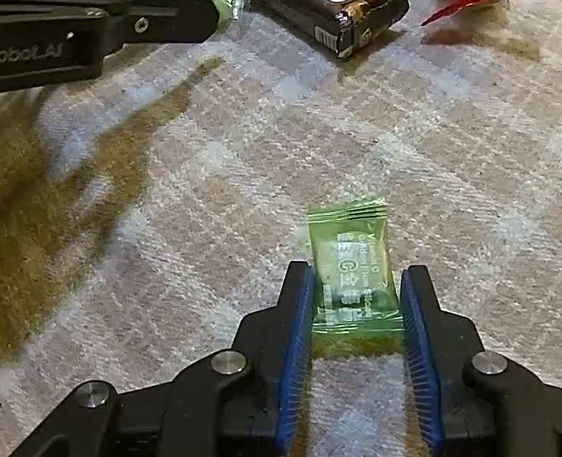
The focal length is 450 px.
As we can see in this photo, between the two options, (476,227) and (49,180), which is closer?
(476,227)

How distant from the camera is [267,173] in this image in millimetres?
152

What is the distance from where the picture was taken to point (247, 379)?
81 millimetres

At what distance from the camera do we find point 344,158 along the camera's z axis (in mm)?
149

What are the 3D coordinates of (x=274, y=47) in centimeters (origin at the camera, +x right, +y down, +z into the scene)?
(-0.4, -7.5, 17.7)

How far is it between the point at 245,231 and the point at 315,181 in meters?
0.029

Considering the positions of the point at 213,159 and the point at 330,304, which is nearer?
the point at 330,304

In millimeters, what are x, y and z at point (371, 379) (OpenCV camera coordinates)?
(23, 42, 117)

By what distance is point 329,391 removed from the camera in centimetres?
11.8

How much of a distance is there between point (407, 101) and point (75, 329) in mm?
143

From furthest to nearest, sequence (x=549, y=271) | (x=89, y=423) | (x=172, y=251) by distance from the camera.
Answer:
(x=172, y=251) > (x=549, y=271) > (x=89, y=423)

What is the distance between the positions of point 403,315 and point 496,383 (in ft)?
0.119

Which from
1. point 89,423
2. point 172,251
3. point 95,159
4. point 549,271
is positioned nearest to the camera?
point 89,423

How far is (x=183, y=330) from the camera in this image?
0.436 ft

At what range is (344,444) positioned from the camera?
0.365 ft

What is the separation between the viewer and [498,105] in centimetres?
14.6

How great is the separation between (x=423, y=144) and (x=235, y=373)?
103 mm

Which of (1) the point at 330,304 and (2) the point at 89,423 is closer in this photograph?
(2) the point at 89,423

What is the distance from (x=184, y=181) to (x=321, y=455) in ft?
0.326

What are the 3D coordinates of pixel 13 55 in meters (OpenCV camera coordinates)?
(-0.066, -0.038, 0.088)

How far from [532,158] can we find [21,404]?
0.652 ft

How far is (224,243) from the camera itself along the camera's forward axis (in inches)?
5.64

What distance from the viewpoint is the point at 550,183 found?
0.130m
